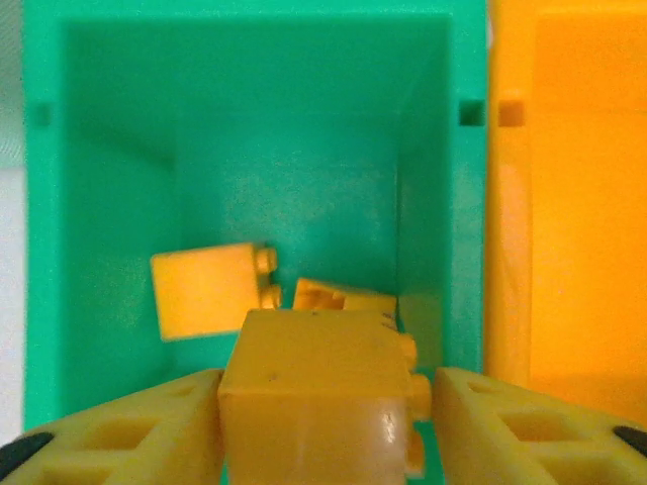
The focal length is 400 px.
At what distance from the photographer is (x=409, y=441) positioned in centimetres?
7.6

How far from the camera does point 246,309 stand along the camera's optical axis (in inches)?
5.76

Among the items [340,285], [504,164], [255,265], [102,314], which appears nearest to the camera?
[504,164]

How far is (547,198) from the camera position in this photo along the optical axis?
0.172 meters

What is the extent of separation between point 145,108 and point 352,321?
11.1cm

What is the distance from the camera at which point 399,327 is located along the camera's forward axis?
16.4 centimetres

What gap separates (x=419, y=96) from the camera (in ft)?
0.437

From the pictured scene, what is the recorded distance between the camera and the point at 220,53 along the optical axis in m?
0.119

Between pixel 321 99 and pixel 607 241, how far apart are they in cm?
13.7

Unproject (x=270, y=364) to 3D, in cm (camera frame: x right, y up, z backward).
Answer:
(-1.1, -2.5, -8.0)

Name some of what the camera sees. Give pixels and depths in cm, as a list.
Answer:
- yellow lego (313, 394): 7.2 cm

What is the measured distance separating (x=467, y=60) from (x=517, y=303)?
0.062 m

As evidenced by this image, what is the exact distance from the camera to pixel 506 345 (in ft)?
0.324

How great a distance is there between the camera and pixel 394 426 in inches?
2.89

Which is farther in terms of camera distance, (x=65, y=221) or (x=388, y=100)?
(x=388, y=100)

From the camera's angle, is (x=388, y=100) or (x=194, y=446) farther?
(x=388, y=100)

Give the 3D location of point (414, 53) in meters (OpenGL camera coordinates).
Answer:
(0.027, 0.056, -0.118)

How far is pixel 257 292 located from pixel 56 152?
0.248 feet
